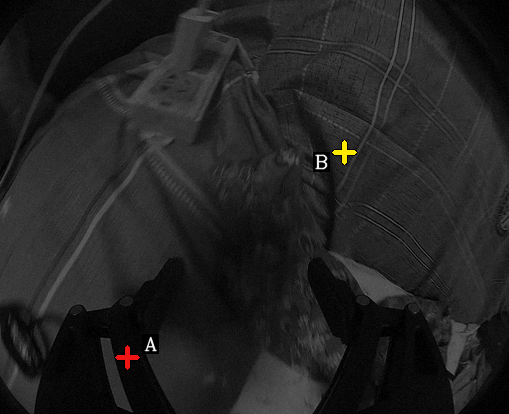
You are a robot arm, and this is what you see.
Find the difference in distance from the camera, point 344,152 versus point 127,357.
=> The additional distance from the camera to point 344,152, beyond point 127,357, is 13 centimeters.
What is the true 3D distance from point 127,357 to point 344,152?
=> In the real scene, point 127,357 and point 344,152 are separated by 21 centimeters, point to point.
